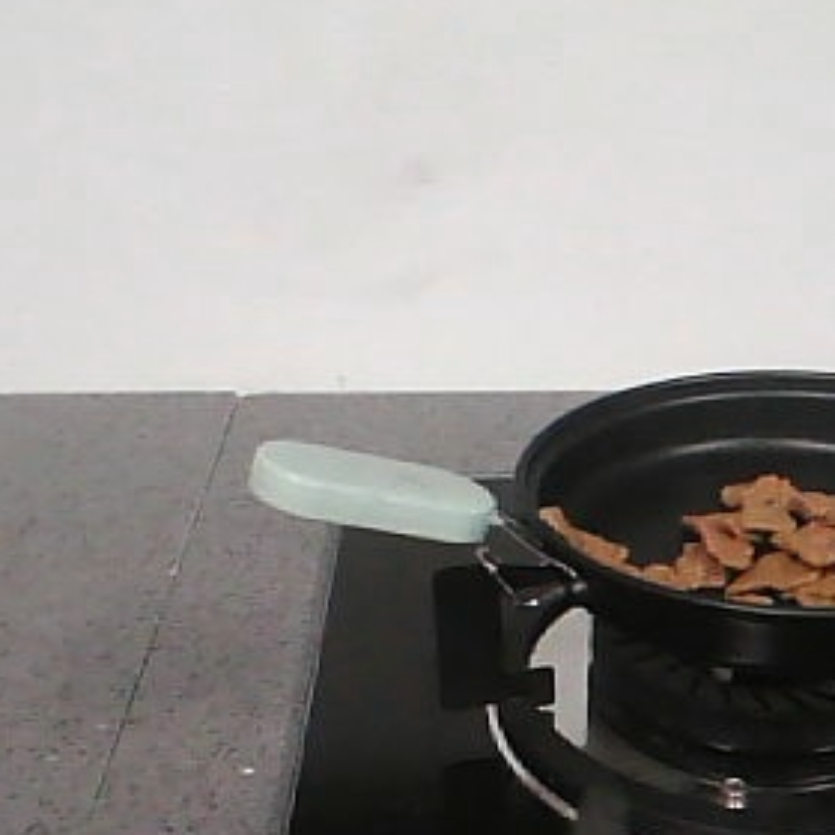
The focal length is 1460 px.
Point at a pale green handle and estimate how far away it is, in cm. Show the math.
Location: (329, 484)
Edges: (249, 469), (495, 515)
Size in pixels = sqrt((495 - 249)^2 + (515 - 469)^2) = 250 px
Actual size: about 6.4 cm
Depth = focal length * actual size / size in pixels = 1460 * 6.4 / 250 = 37.4 cm
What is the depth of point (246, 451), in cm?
65.0
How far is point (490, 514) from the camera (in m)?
0.39
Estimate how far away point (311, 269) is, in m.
0.68
